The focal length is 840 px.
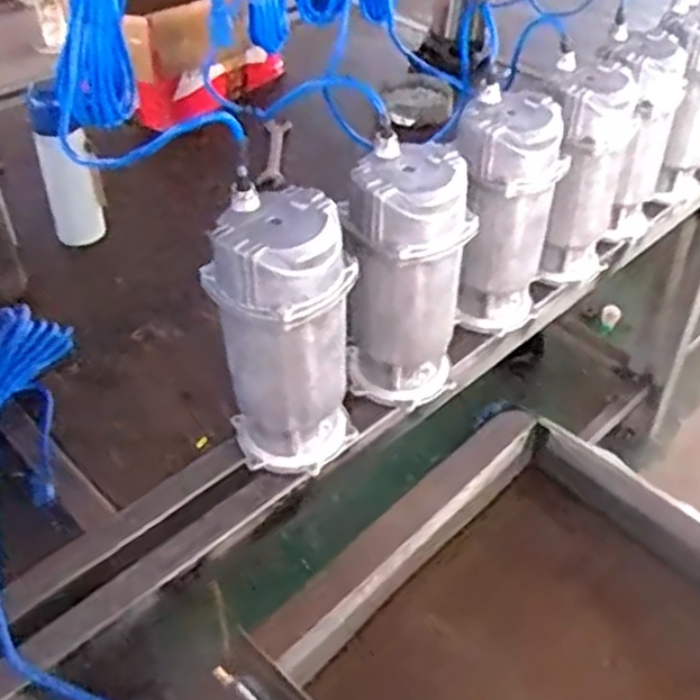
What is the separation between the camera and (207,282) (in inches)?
32.60

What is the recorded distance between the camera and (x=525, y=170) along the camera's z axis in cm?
94.4

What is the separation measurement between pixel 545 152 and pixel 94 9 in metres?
0.528

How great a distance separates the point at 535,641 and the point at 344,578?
0.330m

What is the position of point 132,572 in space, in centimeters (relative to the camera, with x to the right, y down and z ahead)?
(-21.6, 22.0, 87.9)

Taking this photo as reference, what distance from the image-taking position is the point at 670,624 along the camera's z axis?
40.69 inches

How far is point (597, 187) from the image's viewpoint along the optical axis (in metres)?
1.104

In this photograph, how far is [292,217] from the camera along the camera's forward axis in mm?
809

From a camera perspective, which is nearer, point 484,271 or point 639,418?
point 484,271

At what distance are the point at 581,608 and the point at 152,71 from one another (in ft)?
3.777

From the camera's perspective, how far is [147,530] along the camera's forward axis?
36.58 inches

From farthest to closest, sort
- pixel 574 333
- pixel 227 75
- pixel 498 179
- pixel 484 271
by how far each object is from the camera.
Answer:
pixel 574 333
pixel 227 75
pixel 484 271
pixel 498 179

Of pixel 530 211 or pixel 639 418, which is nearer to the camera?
pixel 530 211

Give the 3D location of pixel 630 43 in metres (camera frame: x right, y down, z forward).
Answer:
(0.399, -0.435, 1.141)

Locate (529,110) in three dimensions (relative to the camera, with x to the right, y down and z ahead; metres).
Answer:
(0.215, -0.286, 0.976)

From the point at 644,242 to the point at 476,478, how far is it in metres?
0.615

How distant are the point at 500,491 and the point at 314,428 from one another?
0.265 metres

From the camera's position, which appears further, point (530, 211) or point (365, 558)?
point (530, 211)

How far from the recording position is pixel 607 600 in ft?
3.449

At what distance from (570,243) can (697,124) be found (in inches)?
13.91

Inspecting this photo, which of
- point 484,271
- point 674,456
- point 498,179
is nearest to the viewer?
point 498,179

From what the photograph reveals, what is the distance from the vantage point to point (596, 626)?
1.049 m

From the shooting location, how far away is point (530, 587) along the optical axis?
3.479 ft
